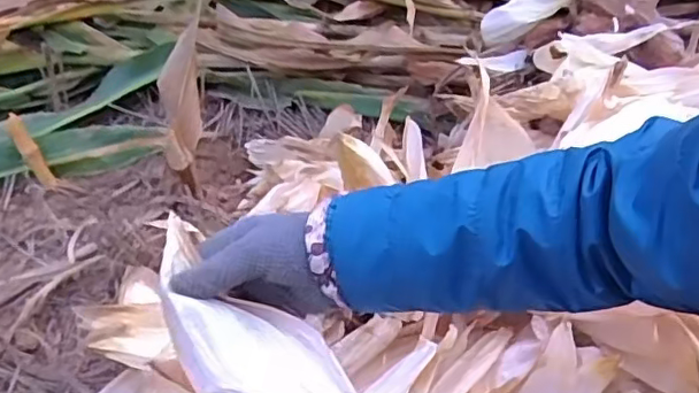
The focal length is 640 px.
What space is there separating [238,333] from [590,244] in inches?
8.96

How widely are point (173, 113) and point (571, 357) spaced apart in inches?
30.97

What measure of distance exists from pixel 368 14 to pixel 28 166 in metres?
0.66

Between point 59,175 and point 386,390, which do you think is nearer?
point 386,390

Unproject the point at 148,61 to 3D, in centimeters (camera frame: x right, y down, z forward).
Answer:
(-35.7, -25.1, 130.0)

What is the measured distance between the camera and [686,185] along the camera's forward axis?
25.8cm

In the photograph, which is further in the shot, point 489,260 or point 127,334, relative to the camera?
point 127,334

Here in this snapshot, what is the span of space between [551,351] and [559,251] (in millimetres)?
229

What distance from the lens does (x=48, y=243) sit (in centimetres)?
110.9

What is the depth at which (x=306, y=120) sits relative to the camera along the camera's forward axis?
1225mm

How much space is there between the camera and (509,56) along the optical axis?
105.8cm

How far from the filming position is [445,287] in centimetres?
40.0

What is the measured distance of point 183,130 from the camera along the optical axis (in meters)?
1.11

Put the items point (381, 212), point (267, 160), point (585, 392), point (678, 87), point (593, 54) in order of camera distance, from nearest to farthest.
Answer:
point (381, 212)
point (585, 392)
point (678, 87)
point (593, 54)
point (267, 160)

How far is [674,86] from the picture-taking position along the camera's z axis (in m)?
0.76

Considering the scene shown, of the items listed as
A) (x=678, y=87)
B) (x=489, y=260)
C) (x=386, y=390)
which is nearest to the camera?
(x=489, y=260)

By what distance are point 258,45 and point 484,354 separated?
814 mm

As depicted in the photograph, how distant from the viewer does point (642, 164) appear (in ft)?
1.02

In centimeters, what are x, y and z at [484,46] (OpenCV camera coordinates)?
(23.3, -25.7, 107.7)

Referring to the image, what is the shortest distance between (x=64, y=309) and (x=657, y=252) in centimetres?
91.0

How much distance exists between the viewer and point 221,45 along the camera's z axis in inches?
50.82

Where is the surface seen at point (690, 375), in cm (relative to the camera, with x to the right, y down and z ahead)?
(29.5, 15.7, 51.1)

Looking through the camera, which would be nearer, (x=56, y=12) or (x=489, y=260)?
(x=489, y=260)
